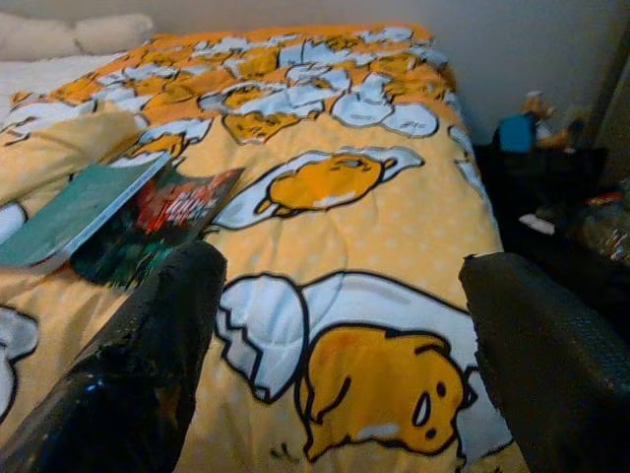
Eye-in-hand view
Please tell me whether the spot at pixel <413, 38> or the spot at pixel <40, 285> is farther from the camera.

The spot at pixel <413, 38>.

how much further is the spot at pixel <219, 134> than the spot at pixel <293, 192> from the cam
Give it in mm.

Approx. 149 mm.

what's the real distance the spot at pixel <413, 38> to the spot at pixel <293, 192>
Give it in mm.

Approx. 879 mm.

